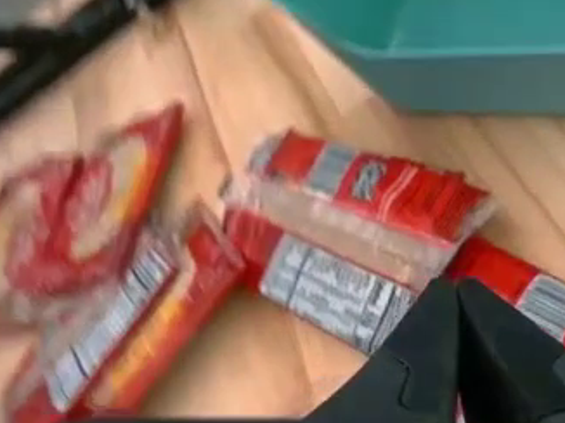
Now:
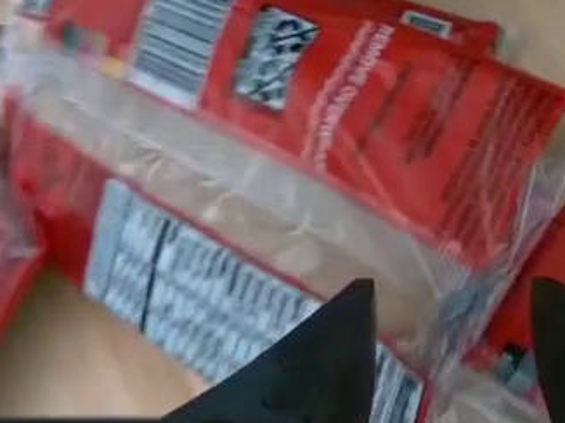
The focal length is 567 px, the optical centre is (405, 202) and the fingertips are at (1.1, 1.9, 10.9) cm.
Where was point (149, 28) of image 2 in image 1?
[314, 171]
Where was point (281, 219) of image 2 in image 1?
[364, 241]
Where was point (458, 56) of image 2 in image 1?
[442, 178]
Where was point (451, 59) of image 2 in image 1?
[439, 179]
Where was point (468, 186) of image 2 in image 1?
[442, 222]
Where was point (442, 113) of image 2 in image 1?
[434, 198]
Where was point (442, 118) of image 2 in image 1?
[434, 199]
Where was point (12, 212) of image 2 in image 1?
[232, 250]
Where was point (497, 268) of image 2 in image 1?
[450, 249]
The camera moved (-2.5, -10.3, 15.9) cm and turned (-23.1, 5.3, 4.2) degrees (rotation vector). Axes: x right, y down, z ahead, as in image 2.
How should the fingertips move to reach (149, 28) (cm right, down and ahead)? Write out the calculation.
In image 1: (314, 171)
Lens distortion: small
With the camera's turn undone = (314, 171) rotated by (23.1, -5.3, -4.2) degrees = (234, -70)
Shift in y = -70 - 28 = -98 px
Pixels from centre = -70 - 202 = -272 px
Depth = (focal length * move down - pixels from centre * move ahead) / shift = (567 * (-10.3) - (-272) * 15.9) / (-98) = (-5840.1 - (-4324.8)) / (-98) = -1515.3 / (-98) = 15.5 cm
Right of the camera = (x - centre x) * depth / focal length = (149 - 405) * 15.5 / 567 = -7.0 cm
Down from the camera = (y - centre y) * depth / focal length = (28 - 202) * 15.5 / 567 = -4.8 cm
From the fingertips = (right, down, depth) - fingertips = (-7.0, -4.8, 15.5) - (1.1, 1.9, 10.9) = (-8.1, -6.7, 4.6) cm
Between the fingers? no
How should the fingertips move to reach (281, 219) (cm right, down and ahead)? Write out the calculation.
In image 1: (364, 241)
Lens distortion: small
With the camera's turn undone = (364, 241) rotated by (23.1, -5.3, -4.2) degrees = (301, 9)
Shift in y = 9 - 219 = -210 px
Pixels from centre = 9 - 202 = -193 px
Depth = (focal length * move down - pixels from centre * move ahead) / shift = (567 * (-10.3) - (-193) * 15.9) / (-210) = (-5840.1 - (-3068.7)) / (-210) = -2771.4 / (-210) = 13.2 cm
Right of the camera = (x - centre x) * depth / focal length = (281 - 405) * 13.2 / 567 = -2.9 cm
Down from the camera = (y - centre y) * depth / focal length = (219 - 202) * 13.2 / 567 = 0.4 cm
From the fingertips = (right, down, depth) - fingertips = (-2.9, 0.4, 13.2) - (1.1, 1.9, 10.9) = (-4.0, -1.5, 2.3) cm
Between the fingers? no
